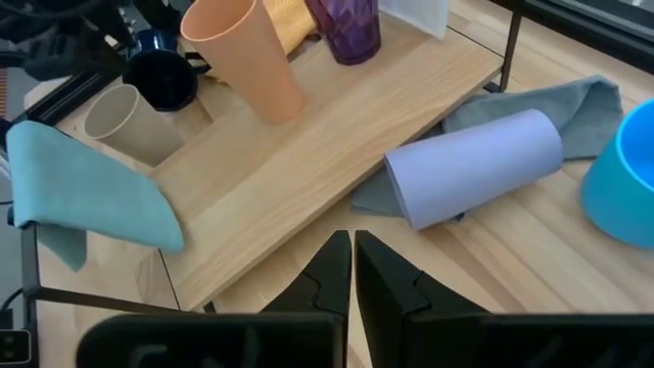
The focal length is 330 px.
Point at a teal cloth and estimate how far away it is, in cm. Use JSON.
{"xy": [80, 193], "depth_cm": 27.8}
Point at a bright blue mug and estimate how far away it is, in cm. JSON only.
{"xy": [618, 180], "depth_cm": 22.3}
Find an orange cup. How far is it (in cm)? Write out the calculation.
Pixel: (221, 21)
Endpoints: (221, 79), (275, 32)
Size in pixels = sqrt((275 - 221)**2 + (79 - 32)**2) = 72 px
True size ~ 6.9 cm
Depth = focal length * true size / size in pixels = 330 * 6.9 / 72 = 31.6 cm
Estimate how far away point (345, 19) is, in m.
0.342
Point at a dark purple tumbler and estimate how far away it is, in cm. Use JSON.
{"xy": [345, 18], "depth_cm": 34.1}
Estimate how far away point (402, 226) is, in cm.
33.4
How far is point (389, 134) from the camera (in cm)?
33.5
